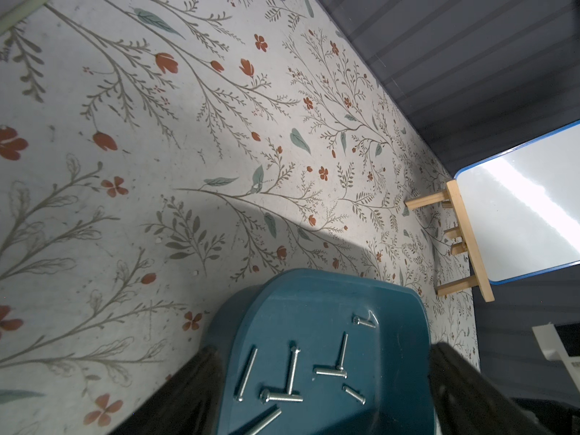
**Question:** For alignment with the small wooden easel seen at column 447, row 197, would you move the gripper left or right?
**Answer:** Right.

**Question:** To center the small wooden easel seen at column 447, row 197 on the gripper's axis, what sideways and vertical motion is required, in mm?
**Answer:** Right by 208 mm, down by 66 mm.

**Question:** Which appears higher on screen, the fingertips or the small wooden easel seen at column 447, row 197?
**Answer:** The small wooden easel seen at column 447, row 197.

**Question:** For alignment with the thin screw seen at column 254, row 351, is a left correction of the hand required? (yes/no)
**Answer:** Yes.

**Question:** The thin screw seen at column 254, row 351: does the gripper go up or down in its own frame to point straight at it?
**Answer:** Down.

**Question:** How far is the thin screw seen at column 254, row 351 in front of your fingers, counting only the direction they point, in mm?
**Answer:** 59 mm.

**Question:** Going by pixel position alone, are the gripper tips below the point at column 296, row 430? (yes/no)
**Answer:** No.

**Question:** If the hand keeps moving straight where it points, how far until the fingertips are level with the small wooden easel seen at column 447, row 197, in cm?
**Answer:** 31.1 cm.

